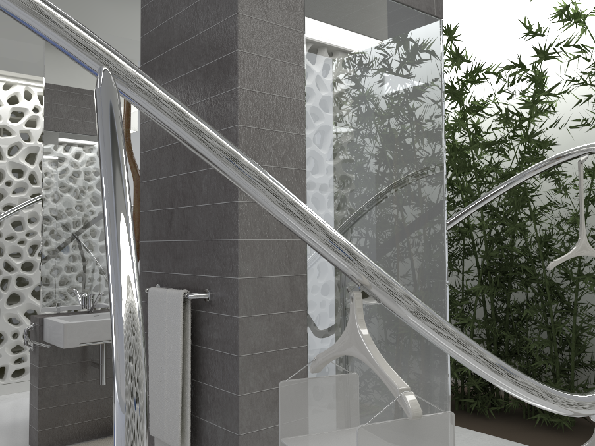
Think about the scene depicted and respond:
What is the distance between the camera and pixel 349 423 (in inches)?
54.2

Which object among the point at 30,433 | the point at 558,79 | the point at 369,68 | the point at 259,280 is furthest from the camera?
the point at 558,79

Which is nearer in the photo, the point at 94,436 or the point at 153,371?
the point at 153,371

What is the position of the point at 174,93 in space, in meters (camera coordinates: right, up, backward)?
(-0.50, 0.53, -2.41)

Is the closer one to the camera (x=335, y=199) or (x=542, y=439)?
(x=335, y=199)

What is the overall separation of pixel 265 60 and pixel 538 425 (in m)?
4.09

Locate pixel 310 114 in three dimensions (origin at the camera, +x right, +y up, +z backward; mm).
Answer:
(49, 419, -2258)

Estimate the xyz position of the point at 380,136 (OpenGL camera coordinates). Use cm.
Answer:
(36, 37, -251)

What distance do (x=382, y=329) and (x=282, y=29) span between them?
128cm

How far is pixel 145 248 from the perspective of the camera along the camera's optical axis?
8.50ft

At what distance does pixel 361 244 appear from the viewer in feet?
7.92

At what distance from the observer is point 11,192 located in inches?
233

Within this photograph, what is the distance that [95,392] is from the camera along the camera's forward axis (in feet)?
13.1

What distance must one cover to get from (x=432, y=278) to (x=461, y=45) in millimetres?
4241

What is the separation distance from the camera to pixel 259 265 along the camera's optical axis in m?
2.08

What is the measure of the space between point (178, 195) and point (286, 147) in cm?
51

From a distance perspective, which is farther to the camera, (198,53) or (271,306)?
(198,53)

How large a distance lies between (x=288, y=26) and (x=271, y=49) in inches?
5.3

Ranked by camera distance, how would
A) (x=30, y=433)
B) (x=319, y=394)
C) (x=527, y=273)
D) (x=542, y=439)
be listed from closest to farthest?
1. (x=319, y=394)
2. (x=30, y=433)
3. (x=542, y=439)
4. (x=527, y=273)

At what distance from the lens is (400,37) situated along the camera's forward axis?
8.58 feet

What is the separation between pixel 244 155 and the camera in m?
1.09

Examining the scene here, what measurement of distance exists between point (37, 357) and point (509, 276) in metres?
3.80

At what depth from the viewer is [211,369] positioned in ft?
7.05
